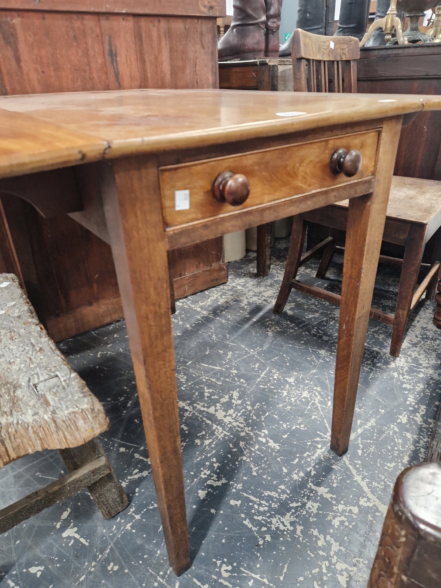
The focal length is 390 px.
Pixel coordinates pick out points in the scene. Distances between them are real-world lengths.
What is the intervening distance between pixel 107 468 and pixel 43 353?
1.06 feet

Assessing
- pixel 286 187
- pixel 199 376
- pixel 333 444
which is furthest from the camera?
pixel 199 376

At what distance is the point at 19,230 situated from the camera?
4.77ft

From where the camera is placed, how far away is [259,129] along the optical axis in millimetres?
552

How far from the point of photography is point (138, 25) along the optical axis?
1.46 metres

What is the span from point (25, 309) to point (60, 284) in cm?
63

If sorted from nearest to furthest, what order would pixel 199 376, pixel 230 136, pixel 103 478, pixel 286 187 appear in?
pixel 230 136 → pixel 286 187 → pixel 103 478 → pixel 199 376

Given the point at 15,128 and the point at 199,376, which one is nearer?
the point at 15,128

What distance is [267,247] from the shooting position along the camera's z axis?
2.10m

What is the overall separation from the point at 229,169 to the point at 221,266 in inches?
58.7

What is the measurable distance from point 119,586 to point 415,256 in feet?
4.17

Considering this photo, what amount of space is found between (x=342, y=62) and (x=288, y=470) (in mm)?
1589

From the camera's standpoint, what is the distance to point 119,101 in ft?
2.95

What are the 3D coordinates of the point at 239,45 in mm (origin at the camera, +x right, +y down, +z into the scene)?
(105, -1398, 2207)

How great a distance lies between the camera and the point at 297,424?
1.27m

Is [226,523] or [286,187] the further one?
[226,523]

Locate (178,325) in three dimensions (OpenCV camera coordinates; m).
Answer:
(-0.19, 0.14, 1.78)

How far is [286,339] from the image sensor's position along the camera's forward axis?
1678 mm

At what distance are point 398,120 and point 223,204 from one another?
45 cm

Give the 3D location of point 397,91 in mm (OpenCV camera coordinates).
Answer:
(871, -998, 1920)

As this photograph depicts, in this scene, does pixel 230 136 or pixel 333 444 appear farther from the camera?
pixel 333 444

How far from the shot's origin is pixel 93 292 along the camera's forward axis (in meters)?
1.72

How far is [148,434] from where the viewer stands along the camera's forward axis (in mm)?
741
